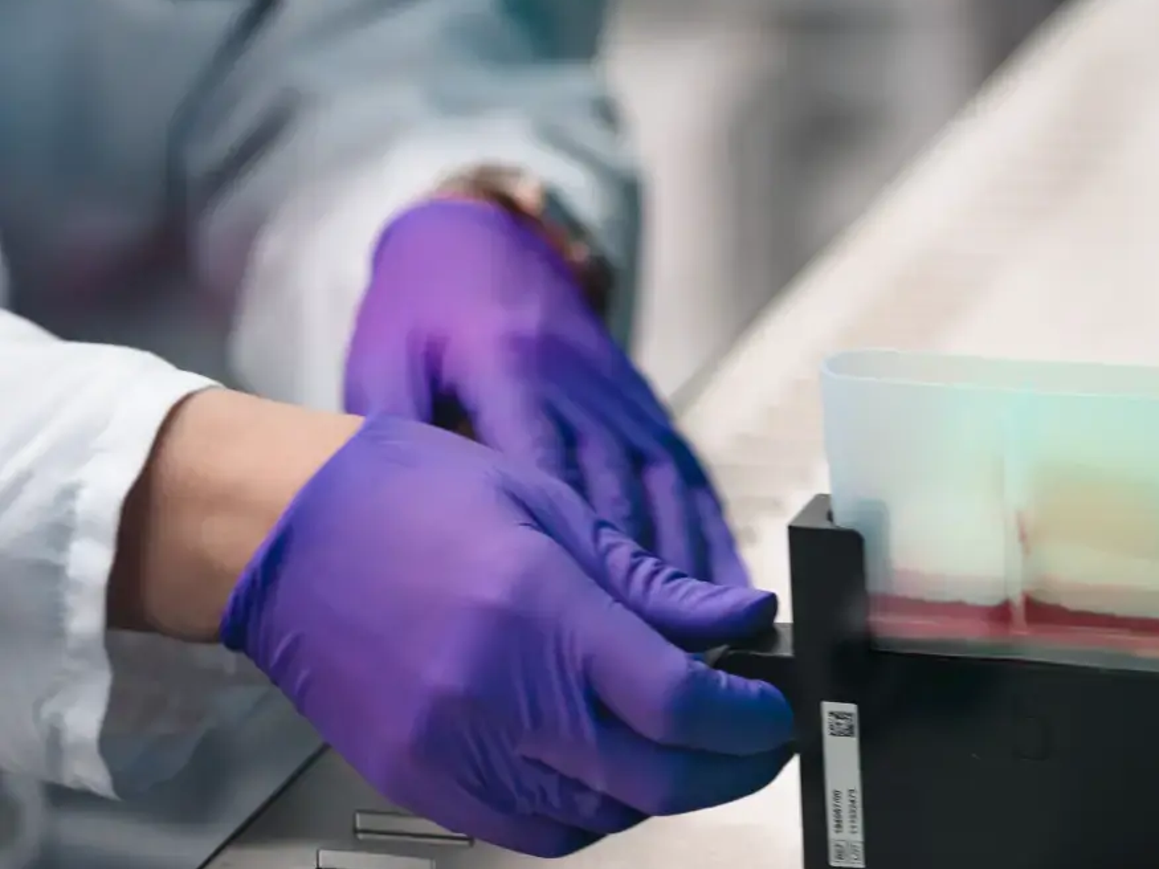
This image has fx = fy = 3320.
<question>Measure the barcode label at 844,784 for me, longest side. Measure in inches. Return JSON.</question>
<answer>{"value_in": 1.6}</answer>
<question>To grasp the purple nitrile glove at 501,647, what opening width is needed? Measure in inches. Return JSON.</question>
<answer>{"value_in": 3.5}</answer>
<question>What distance is the purple nitrile glove at 501,647 from the camera at? Measure in inches. Return JSON.</question>
<answer>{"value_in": 32.3}</answer>
<question>I'm about to grab the barcode label at 844,784. How wide is it? Measure in inches. Return JSON.</question>
<answer>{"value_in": 0.3}</answer>
